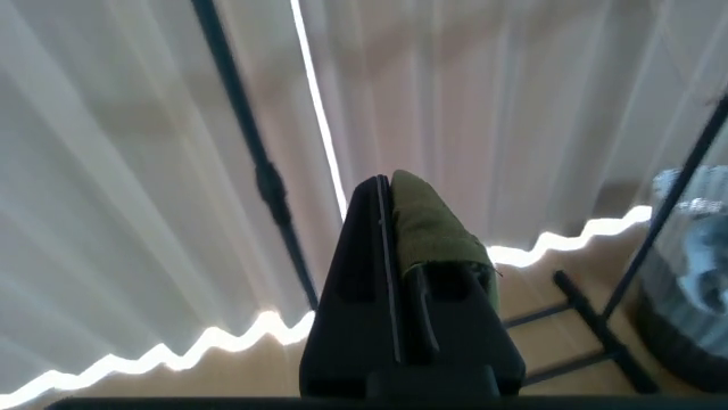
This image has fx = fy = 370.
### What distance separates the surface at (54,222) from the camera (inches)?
30.6

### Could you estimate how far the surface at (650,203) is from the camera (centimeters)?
126.1

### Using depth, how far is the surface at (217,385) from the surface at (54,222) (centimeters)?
65.6

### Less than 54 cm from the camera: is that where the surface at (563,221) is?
No.

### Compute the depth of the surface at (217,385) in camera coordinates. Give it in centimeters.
112.1

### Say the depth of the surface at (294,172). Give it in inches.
33.2

